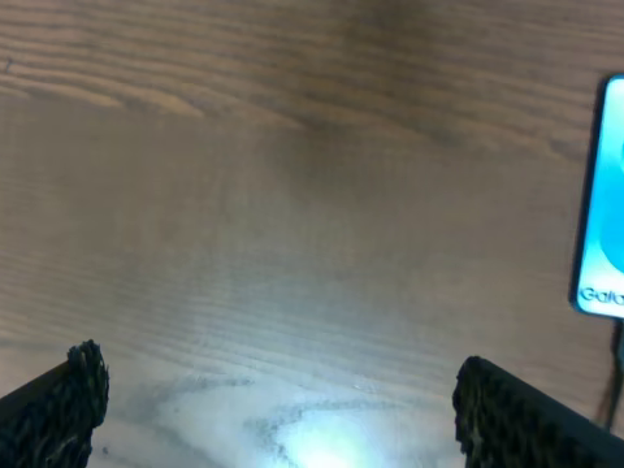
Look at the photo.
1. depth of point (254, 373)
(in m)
The z-distance from the camera to point (254, 373) is 0.297 m.
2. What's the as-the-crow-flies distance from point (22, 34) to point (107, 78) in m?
From point (22, 34) to point (107, 78) it is 0.078 m.
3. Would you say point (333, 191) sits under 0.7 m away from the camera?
Yes.
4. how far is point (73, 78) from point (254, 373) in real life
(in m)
From point (254, 373) to point (73, 78) it is 0.256 m.
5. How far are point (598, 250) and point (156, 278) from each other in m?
The segment joining point (598, 250) and point (156, 278) has a length of 0.300 m.
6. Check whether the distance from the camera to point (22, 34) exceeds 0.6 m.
No.
